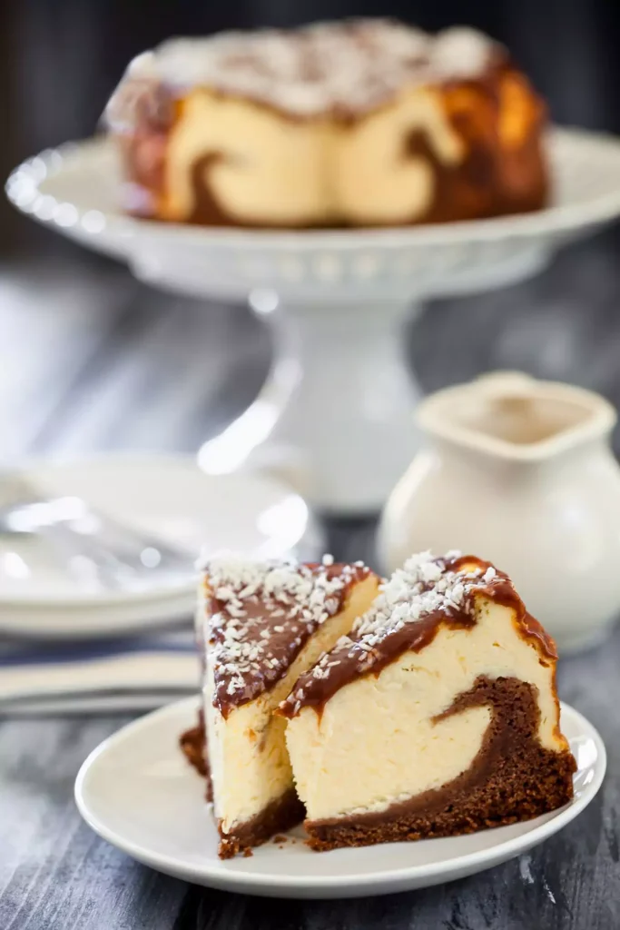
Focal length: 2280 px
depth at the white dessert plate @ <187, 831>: 75.0 cm
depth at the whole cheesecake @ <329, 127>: 107.6 cm
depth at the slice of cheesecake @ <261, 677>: 74.6 cm
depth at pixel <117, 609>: 88.2 cm
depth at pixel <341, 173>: 108.8 cm
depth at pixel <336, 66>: 113.4 cm
